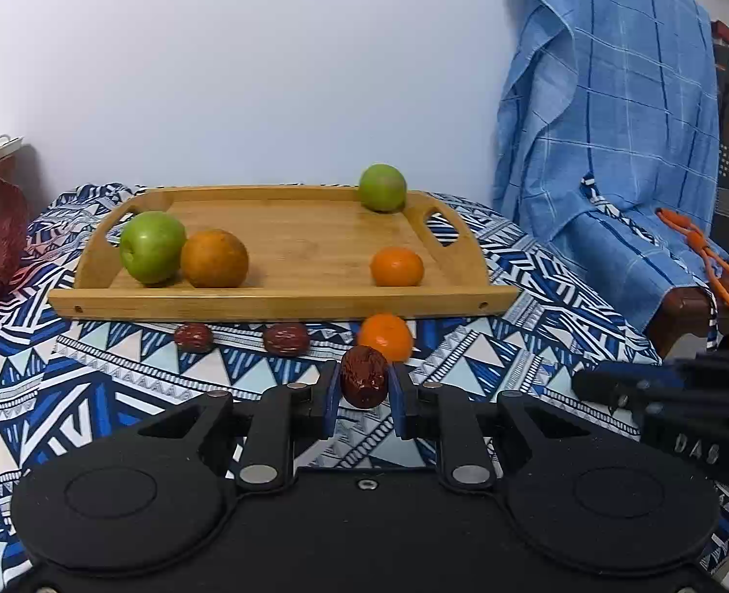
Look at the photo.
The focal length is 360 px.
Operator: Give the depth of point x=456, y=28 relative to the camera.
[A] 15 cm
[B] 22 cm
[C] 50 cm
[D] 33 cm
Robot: [C]
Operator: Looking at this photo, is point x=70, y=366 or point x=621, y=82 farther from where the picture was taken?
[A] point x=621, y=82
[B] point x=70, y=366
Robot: [A]
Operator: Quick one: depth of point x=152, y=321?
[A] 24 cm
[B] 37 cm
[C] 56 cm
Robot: [A]
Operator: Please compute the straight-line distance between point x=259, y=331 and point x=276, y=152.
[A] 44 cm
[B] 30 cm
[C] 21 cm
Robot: [A]
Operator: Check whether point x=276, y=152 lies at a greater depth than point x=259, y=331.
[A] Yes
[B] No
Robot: [A]
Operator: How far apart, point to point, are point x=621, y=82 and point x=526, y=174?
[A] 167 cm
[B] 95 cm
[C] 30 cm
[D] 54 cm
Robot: [C]
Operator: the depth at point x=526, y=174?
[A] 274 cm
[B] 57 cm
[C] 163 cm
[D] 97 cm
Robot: [B]
